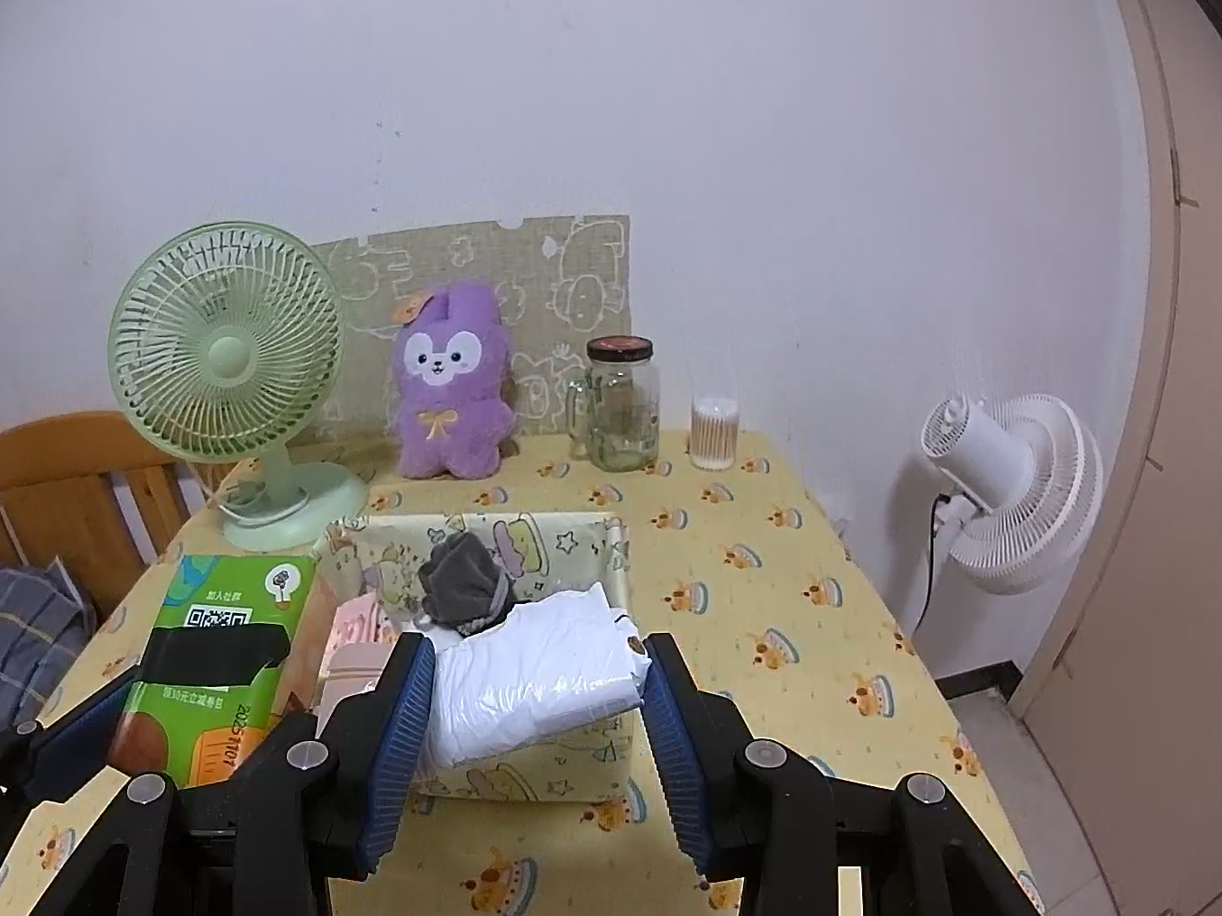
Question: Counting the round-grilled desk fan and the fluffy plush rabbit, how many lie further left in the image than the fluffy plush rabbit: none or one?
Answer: one

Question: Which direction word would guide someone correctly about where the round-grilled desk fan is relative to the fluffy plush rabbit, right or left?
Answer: left

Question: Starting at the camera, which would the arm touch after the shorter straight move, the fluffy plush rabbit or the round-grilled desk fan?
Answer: the round-grilled desk fan

